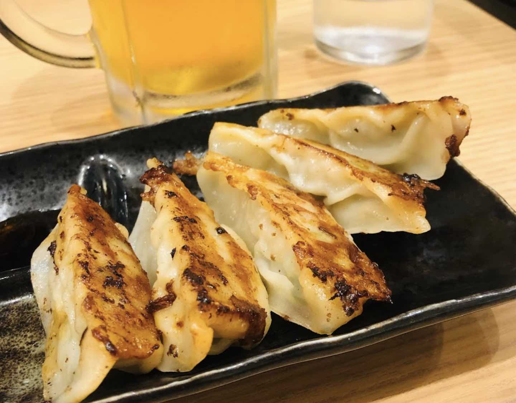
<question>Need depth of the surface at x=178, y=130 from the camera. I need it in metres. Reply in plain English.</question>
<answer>The camera is separated from the surface at x=178, y=130 by 0.319 metres.</answer>
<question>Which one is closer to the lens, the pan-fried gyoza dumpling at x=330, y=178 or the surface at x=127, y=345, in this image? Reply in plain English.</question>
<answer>Comparing the pan-fried gyoza dumpling at x=330, y=178 and the surface at x=127, y=345, the smaller distance from the camera belongs to the surface at x=127, y=345.</answer>
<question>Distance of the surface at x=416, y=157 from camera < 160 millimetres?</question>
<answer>No.</answer>
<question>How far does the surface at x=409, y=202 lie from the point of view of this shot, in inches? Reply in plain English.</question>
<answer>The distance between the lens and the surface at x=409, y=202 is 10.5 inches.</answer>
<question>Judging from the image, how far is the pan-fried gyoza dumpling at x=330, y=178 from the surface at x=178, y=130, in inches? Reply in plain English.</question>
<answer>The estimated distance from the surface at x=178, y=130 to the pan-fried gyoza dumpling at x=330, y=178 is 2.8 inches.</answer>
